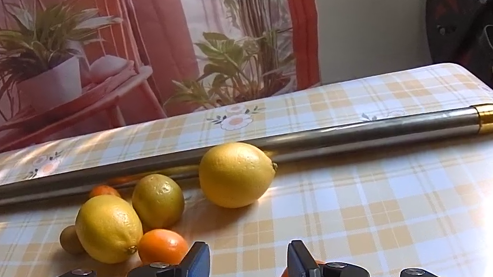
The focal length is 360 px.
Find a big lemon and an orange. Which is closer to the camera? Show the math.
Big lemon: pixel (236, 173), depth: about 28.4 cm
Orange: pixel (159, 244), depth: about 25.6 cm
Comparison: 25.6 < 28.4
Closer: orange
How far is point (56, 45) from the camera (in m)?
0.612
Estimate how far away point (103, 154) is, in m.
0.436
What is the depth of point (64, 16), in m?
0.596
